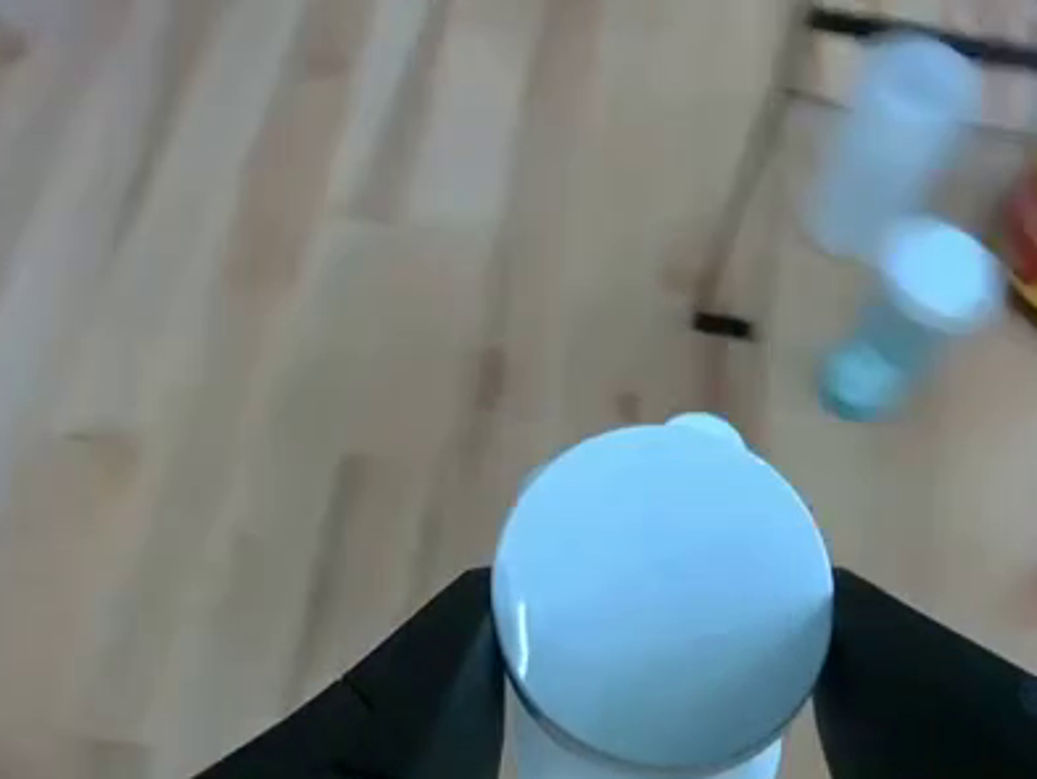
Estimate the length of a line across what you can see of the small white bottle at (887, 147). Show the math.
Real size ≈ 3.1 cm
Opposite edges: (840, 128), (937, 169)
Apparent size = sqrt((937 - 840)^2 + (169 - 128)^2) = 105 px
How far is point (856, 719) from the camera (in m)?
0.089
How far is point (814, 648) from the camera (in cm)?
9.5
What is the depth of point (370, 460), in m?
0.395
